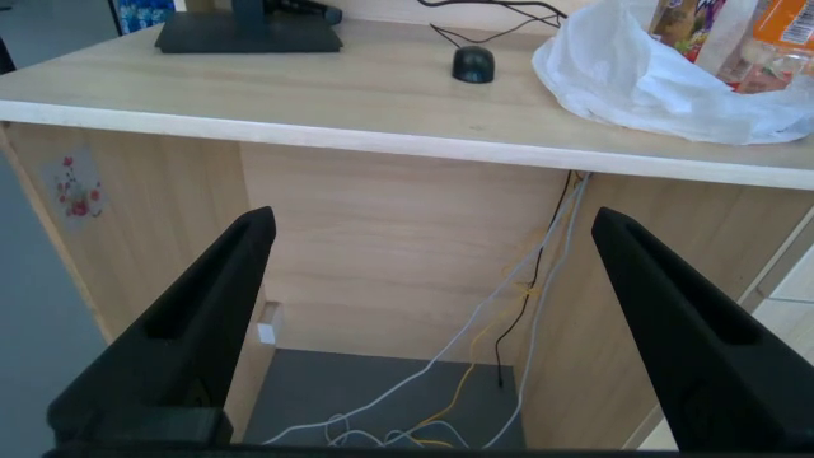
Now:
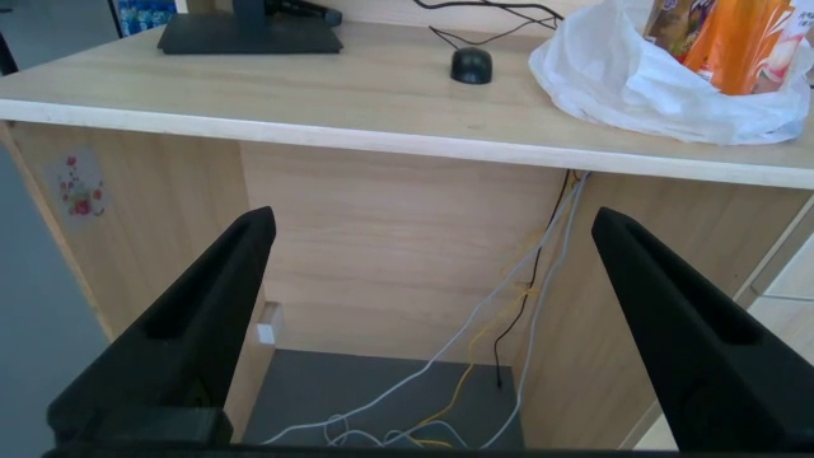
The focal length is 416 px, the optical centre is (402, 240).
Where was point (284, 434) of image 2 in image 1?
[285, 434]
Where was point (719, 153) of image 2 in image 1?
[726, 154]
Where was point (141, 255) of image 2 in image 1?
[140, 256]
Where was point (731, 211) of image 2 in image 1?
[737, 212]
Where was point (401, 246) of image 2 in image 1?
[402, 245]
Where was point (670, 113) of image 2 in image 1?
[681, 113]
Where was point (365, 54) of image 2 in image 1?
[366, 52]
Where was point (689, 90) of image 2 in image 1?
[701, 90]
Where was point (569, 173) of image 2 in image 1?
[571, 173]
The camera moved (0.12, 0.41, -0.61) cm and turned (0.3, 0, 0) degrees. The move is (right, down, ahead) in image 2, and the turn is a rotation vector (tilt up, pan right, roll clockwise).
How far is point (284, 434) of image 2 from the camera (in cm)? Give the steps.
In image 1: (285, 434)
Lens distortion: small
With the camera's turn undone = (285, 434) rotated by (-0.3, 0, 0) degrees = (285, 437)
Parallax in y = 437 - 434 = 3 px, too small to triangulate
Depth by eye ≈ 108.7 cm
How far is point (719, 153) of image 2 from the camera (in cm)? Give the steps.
In image 1: (726, 154)
Lens distortion: small
With the camera's turn undone = (726, 154) rotated by (-0.3, 0, 0) degrees = (726, 156)
Parallax in x = 726 - 719 = 7 px, too small to triangulate
Depth by eye ≈ 37.3 cm
